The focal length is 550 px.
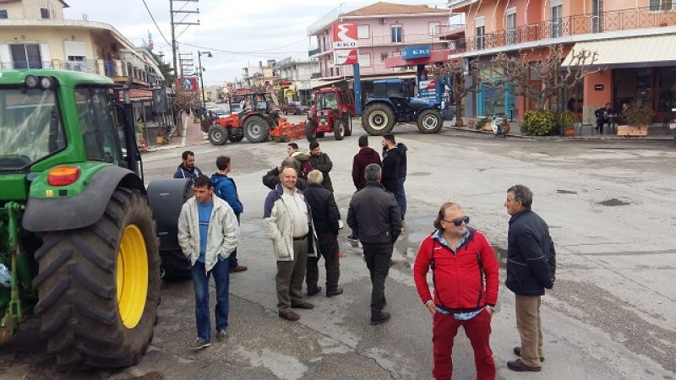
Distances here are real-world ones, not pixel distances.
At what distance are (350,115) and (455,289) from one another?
865 inches

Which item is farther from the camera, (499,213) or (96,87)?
(499,213)

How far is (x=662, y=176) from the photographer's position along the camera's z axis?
12641 mm

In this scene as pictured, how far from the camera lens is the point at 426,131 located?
82.0ft

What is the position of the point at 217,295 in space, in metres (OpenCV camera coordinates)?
(-1.14, 1.00, 5.25)

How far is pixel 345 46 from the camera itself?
30.5m

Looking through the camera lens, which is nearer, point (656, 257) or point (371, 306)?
point (371, 306)

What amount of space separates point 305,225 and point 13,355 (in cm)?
289

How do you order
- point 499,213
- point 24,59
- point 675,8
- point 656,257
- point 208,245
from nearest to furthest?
point 208,245, point 656,257, point 499,213, point 675,8, point 24,59

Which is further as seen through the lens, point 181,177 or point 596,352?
point 181,177

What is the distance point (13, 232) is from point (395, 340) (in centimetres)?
332

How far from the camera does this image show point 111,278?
4.16 metres

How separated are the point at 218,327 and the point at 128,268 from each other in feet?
3.29

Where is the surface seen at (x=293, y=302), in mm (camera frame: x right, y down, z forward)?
(-483, 1229, 6039)

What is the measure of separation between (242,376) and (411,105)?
2160cm

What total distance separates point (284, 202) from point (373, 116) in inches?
754

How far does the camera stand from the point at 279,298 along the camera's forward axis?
18.8 ft

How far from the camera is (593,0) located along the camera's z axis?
2344 cm

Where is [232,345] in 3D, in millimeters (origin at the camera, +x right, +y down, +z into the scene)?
(-979, 1450, 5156)

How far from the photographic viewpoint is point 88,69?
2978 centimetres

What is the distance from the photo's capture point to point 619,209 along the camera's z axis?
10047 millimetres

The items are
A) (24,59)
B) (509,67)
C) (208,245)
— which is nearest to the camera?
(208,245)

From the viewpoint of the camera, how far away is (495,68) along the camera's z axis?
96.7 feet
